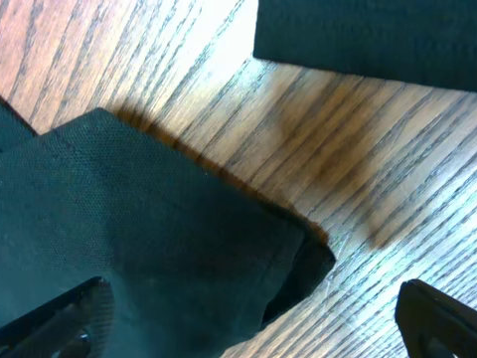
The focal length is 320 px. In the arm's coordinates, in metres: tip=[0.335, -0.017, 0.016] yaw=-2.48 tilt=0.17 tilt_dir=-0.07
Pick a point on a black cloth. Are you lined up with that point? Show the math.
Black cloth: pixel (77, 203)
Spot straight below the gripper: (259, 267)
Gap right in the image ≈ -0.062 m
Gap up in the image ≈ 0.021 m
Image right, in the arm's axes = (cos(yaw), sin(yaw)) = (cos(-2.48), sin(-2.48)) = (-0.789, -0.614)
Image up, in the arm's axes = (-sin(yaw), cos(yaw)) = (0.614, -0.789)
Move = gap right × image right + gap up × image up = -0.062 × (-0.789, -0.614) + 0.021 × (0.614, -0.789) = (0.062, 0.021) m
New position = tip + move = (0.335, -0.017) + (0.062, 0.021) = (0.397, 0.004) m
Length of the move = √(0.062² + 0.021²) = 0.065 m
Lined up (within 0.02 m)? 0.065 ≥ 0.02, so no
